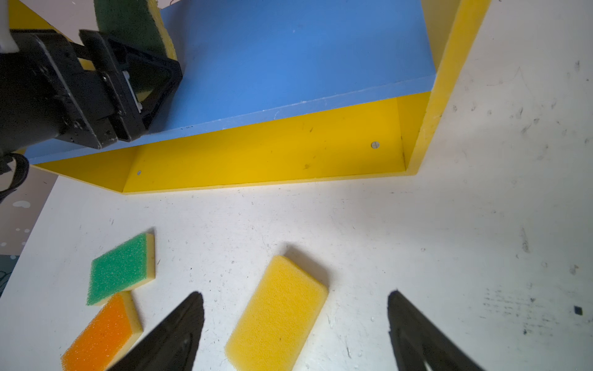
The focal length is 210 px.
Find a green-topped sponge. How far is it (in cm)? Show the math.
Location: (122, 269)
Edge pixels: (89, 285), (154, 252)
Span in the image = sqrt((154 - 89)**2 + (285 - 252)**2) = 73 px
Real span ~ 11.7 cm
Distance from the camera = focal length * real span / span in the image = 210 * 11.7 / 73 = 33.7 cm
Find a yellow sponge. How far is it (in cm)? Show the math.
Location: (266, 342)
Edge pixels: (247, 305), (306, 337)
Span in the image = sqrt((306 - 247)**2 + (337 - 305)**2) = 67 px
Real span ~ 7.2 cm
Distance from the camera = focal length * real span / span in the image = 210 * 7.2 / 67 = 22.6 cm
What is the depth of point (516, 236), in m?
0.194
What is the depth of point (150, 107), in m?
0.176
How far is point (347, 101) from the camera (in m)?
0.143
